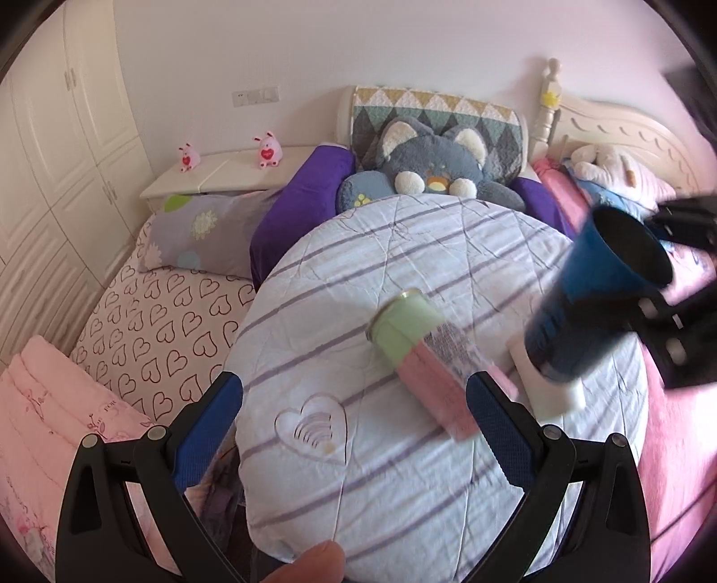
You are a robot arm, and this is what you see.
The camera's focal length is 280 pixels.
### Who is nearer to the camera, pixel (243, 250) or pixel (208, 184)?
pixel (243, 250)

### Pixel (333, 465) is less than 400 mm from camera, true? Write 1 for yes and 0 for no.
1

### distance pixel (204, 137) and pixel (208, 184)
Report lengths in mm. A rough figure will do. Leave out the unit.
453

